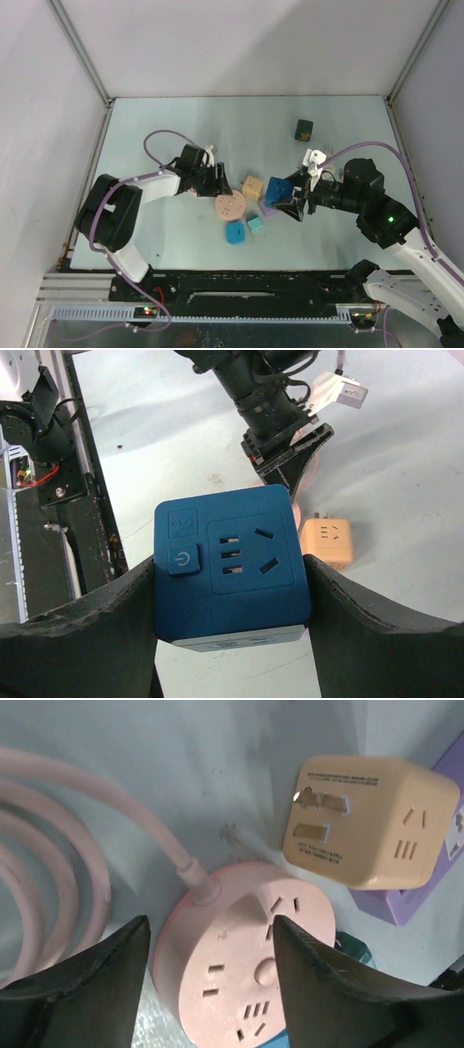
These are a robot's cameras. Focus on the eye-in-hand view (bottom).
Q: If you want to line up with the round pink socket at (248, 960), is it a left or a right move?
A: Right.
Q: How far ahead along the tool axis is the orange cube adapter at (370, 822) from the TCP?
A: Roughly 1.0 inches.
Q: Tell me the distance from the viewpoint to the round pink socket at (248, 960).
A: Roughly 6.2 inches.
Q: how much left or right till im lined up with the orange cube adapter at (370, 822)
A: Right 2.7 inches.
